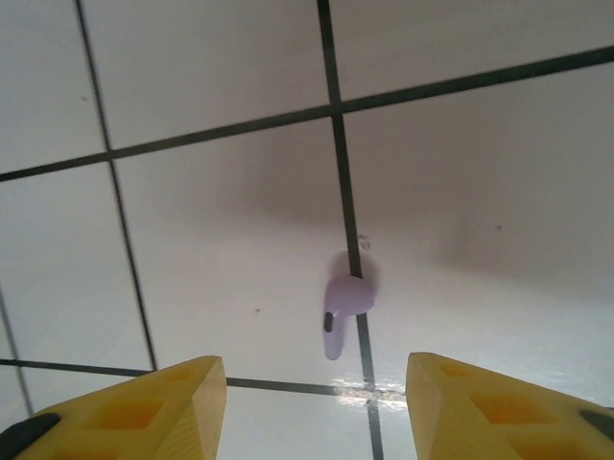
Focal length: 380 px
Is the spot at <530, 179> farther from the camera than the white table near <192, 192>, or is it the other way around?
The white table near <192, 192>
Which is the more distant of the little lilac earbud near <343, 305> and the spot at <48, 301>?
The spot at <48, 301>
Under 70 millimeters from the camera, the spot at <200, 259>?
No
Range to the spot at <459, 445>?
~62 millimeters
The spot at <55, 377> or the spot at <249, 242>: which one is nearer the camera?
The spot at <249, 242>
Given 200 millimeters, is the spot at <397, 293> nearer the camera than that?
Yes
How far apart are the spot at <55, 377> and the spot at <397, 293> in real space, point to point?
~190 millimeters
